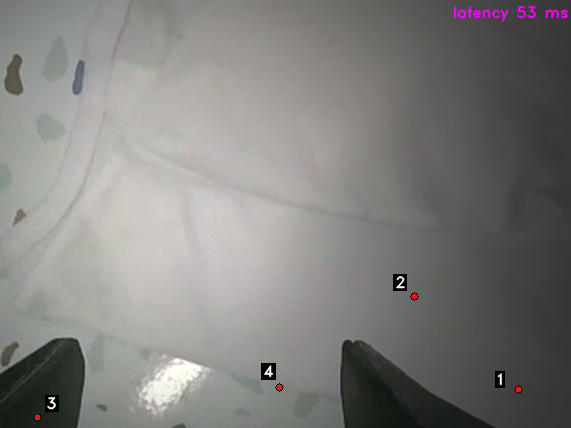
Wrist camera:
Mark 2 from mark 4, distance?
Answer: Approximately 2.9 inches.
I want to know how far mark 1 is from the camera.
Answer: 11.0 inches from the camera.
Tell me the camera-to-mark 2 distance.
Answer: Its depth is about 11.2 inches.
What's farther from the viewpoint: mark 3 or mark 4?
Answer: Mark 4 is more distant.
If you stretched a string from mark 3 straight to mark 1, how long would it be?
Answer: It comes to 8.9 inches.
